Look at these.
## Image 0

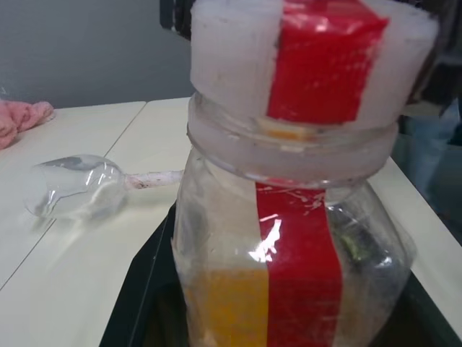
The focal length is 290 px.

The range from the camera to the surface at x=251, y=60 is 68 millimeters.
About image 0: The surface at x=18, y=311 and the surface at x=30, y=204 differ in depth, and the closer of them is the surface at x=18, y=311.
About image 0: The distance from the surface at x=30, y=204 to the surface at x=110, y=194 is 82 millimeters.
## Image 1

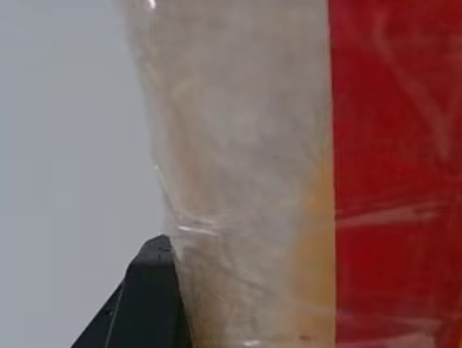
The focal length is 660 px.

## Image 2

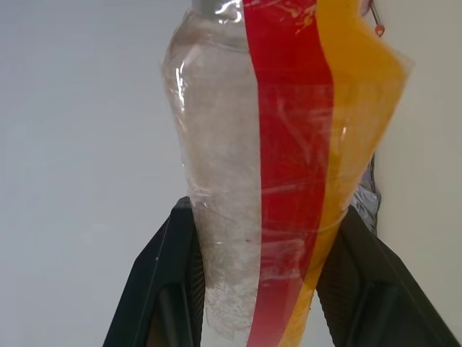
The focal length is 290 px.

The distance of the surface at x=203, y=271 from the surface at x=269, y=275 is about 18 millimeters.
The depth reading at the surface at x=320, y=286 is 76 millimeters.
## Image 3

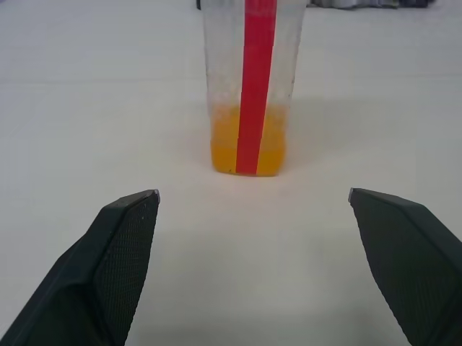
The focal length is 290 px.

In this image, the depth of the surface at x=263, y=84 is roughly 138 millimeters.
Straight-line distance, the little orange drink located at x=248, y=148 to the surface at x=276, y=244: 56 millimeters.
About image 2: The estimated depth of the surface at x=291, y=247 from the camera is 67 millimeters.
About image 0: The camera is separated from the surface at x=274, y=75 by 68 millimeters.
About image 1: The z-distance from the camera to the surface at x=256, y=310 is 68 millimeters.
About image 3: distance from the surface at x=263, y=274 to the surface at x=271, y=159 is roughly 69 millimeters
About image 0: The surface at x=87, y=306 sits 221 millimeters from the camera.
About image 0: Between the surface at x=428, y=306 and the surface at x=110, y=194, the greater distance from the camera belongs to the surface at x=110, y=194.
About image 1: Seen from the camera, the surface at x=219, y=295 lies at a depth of 69 millimeters.
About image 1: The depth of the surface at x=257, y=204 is 65 millimeters.
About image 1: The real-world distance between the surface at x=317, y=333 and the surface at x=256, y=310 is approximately 7 millimeters.
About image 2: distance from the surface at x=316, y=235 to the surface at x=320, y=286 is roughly 20 millimeters
